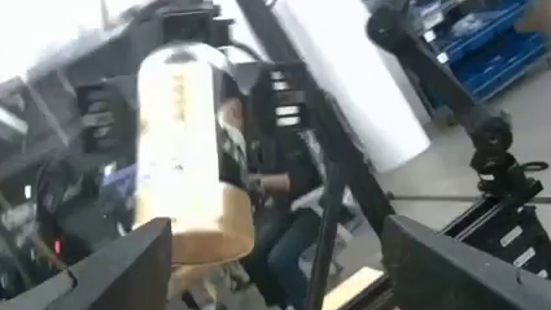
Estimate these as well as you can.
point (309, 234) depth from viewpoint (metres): 2.373
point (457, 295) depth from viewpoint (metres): 0.079
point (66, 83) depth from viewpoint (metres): 4.134
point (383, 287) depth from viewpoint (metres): 0.708
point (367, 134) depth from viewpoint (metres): 4.779
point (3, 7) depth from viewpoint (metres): 3.122
